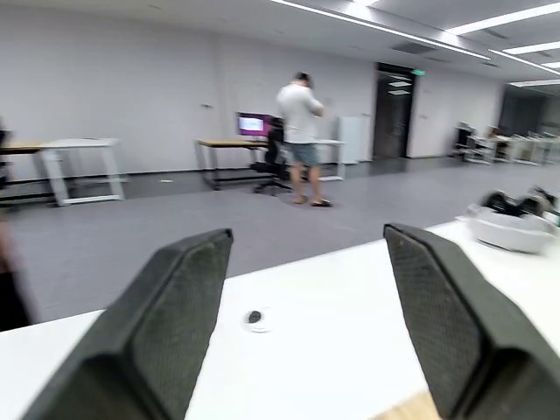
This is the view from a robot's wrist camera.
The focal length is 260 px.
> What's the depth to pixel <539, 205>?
719 mm
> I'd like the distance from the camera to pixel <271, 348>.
374 mm
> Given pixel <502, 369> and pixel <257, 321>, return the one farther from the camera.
pixel <257, 321>
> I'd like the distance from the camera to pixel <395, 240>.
89 mm
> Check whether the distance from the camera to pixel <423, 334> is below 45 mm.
no
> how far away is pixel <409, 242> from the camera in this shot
79 mm
